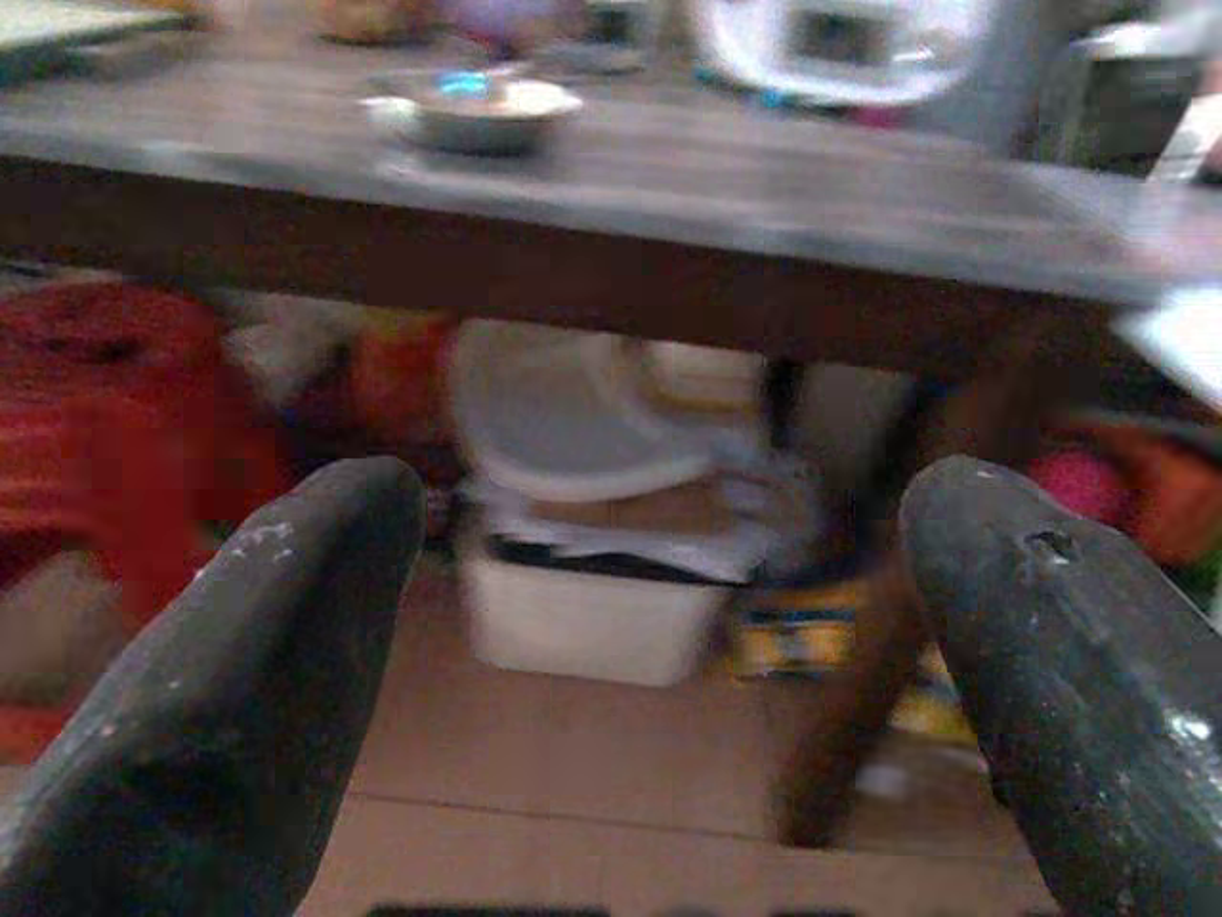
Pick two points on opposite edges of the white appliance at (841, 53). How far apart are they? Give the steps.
Physical span ≈ 27.3 cm
Endpoints: (701, 53), (978, 53)
Span in the image = 978 - 701 = 277 px
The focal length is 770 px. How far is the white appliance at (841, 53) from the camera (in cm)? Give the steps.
Distance = focal length × physical span / span in the image = 770 × 27.3 / 277 = 75.9 cm
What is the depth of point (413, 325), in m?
1.034
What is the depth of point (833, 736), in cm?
77.7
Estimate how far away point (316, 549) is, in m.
0.072
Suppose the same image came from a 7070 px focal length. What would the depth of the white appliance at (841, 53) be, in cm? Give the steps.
Distance = focal length × physical span / span in the image = 7070 × 27.3 / 277 = 696.8 cm
